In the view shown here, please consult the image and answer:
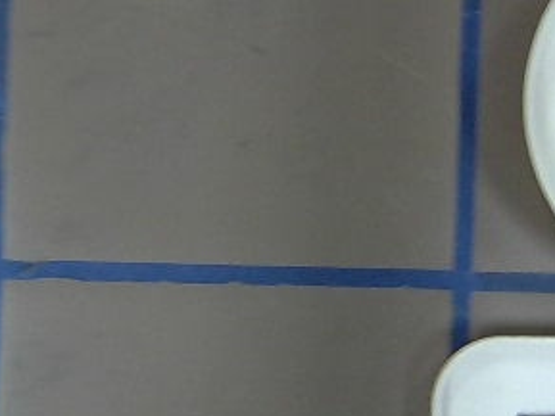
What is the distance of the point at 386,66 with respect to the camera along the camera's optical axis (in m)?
0.454

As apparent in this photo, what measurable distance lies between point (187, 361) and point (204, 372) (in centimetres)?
1.0

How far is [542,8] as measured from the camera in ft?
1.512

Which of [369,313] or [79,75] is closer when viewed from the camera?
[79,75]

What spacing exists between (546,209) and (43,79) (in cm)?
26.2

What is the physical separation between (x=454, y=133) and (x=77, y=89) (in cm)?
19.1

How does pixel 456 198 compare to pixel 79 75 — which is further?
pixel 456 198

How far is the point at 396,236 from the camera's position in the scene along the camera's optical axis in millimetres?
463

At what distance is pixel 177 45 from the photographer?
0.439 metres

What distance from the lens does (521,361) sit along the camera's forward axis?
473 millimetres

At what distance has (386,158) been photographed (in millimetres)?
459

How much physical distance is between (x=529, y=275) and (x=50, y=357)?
24.5 cm

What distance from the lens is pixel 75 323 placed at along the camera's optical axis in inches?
17.62

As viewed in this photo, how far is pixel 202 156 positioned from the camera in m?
0.447

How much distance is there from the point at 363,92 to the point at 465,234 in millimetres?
88

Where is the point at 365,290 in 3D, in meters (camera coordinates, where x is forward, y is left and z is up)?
(0.464, -0.044, -0.041)

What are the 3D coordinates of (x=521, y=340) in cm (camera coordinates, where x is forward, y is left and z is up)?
(46.5, -11.9, -6.4)

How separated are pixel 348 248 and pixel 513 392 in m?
0.109

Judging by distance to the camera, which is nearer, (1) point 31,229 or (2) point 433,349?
(1) point 31,229

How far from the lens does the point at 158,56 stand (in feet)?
1.439

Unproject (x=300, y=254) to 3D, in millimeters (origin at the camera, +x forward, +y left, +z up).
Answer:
(458, -11, -23)
